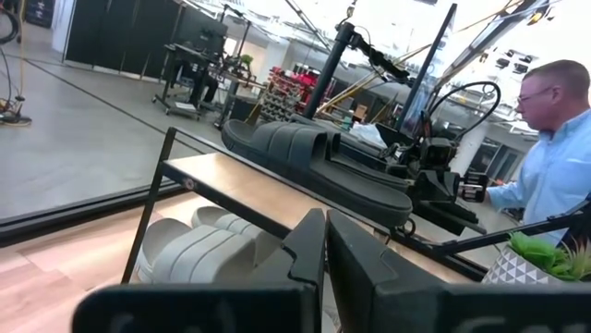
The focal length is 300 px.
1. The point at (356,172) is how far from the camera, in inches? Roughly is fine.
16
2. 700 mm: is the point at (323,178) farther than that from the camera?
Nope
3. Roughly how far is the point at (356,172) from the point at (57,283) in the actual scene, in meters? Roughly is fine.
0.35
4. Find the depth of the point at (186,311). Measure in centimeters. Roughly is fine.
3
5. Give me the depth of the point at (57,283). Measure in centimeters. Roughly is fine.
28
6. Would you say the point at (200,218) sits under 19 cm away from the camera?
Nope
